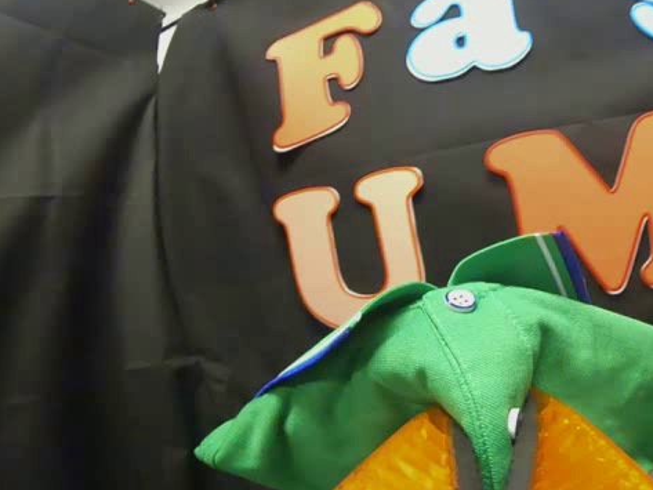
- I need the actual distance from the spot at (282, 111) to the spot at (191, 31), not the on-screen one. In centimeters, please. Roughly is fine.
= 51
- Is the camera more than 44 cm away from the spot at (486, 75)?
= Yes.
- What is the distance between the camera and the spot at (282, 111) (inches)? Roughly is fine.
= 37
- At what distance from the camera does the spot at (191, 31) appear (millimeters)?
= 1128
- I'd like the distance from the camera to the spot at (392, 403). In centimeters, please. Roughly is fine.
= 15
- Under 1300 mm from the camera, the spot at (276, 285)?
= Yes.
